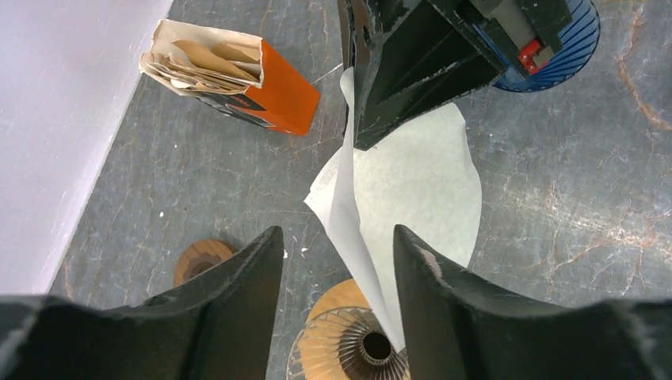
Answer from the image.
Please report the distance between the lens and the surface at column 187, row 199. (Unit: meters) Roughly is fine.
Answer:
About 0.46 m
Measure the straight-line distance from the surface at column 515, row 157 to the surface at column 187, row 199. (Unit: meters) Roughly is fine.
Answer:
About 0.40 m
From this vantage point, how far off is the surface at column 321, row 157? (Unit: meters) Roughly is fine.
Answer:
About 0.41 m
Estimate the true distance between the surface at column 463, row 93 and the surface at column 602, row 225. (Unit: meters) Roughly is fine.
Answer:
About 0.24 m
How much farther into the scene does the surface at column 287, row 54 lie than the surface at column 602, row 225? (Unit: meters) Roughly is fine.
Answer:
About 0.14 m
